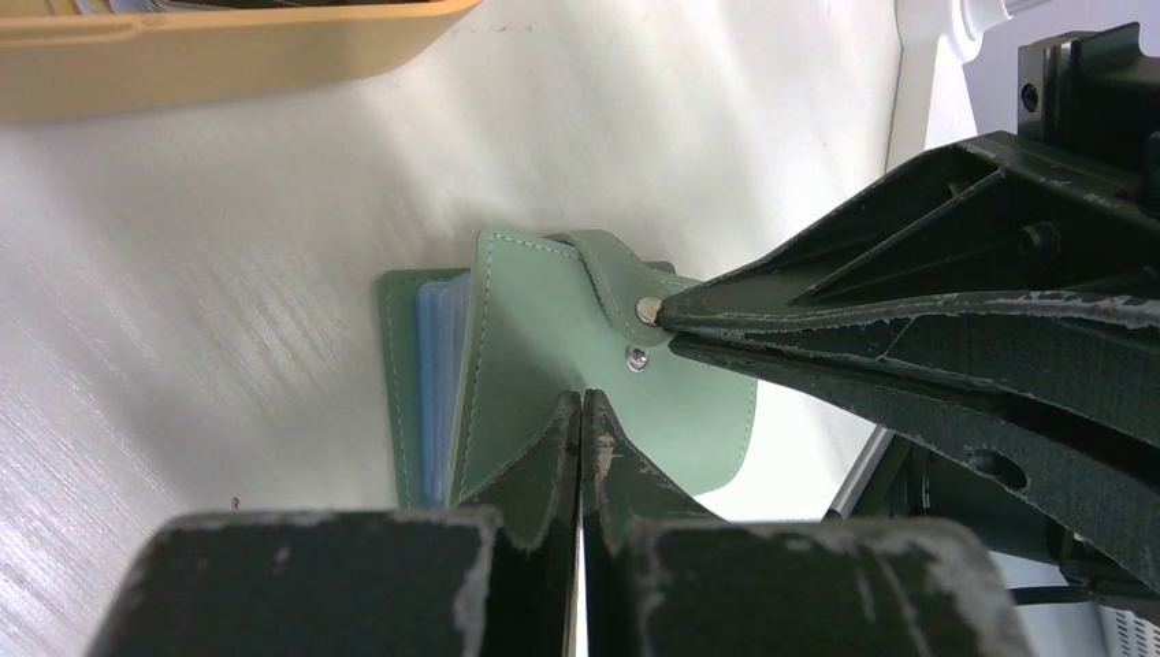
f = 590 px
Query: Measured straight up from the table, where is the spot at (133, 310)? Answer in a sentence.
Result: Measured up from the table, the spot at (133, 310) is at 0.0 cm.
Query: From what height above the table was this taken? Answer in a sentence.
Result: The lens's height over the table is 14.2 cm.
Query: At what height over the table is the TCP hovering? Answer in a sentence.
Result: The tool tip's height over the table is 2.5 cm.
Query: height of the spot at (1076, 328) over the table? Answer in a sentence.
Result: Relative to the table, the height of the spot at (1076, 328) is 12.2 cm.
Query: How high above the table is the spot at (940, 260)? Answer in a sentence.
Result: Relative to the table, the height of the spot at (940, 260) is 9.4 cm.
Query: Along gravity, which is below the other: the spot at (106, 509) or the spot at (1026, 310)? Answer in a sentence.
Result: Of the spot at (106, 509) and the spot at (1026, 310), the spot at (106, 509) is lower.
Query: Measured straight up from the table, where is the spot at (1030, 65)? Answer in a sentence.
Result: The spot at (1030, 65) is 10.8 cm above the table.
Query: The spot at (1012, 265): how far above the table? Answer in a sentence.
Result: Relative to the table, the height of the spot at (1012, 265) is 10.7 cm.
